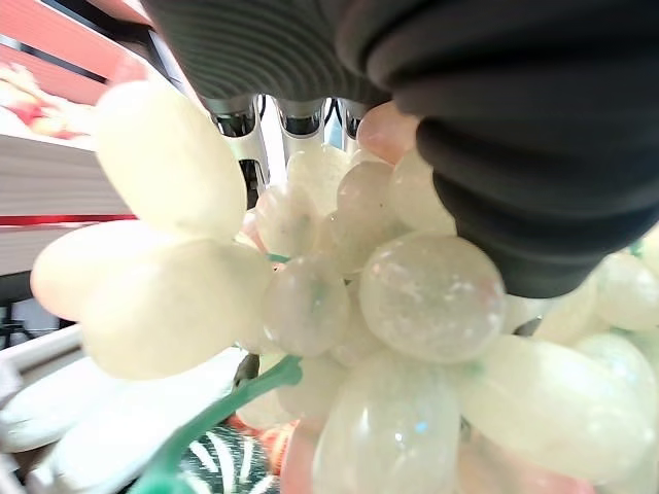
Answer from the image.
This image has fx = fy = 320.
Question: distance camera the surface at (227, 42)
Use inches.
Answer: around 2.5 in

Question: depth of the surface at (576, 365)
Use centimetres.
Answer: around 6.8 cm

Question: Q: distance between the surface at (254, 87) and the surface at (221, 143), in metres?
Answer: around 0.020 m

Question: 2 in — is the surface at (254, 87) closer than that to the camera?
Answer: no

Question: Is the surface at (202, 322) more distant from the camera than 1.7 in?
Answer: yes

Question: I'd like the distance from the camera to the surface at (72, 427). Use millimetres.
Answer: around 273 mm

